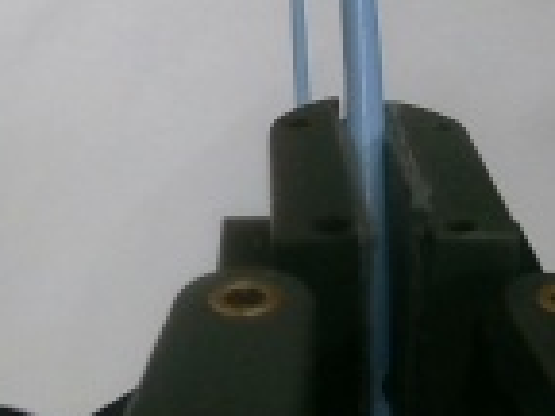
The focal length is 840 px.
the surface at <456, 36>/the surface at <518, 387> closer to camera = surface at <518, 387>
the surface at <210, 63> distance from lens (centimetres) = 39.1
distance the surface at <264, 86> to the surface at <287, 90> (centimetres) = 1.1
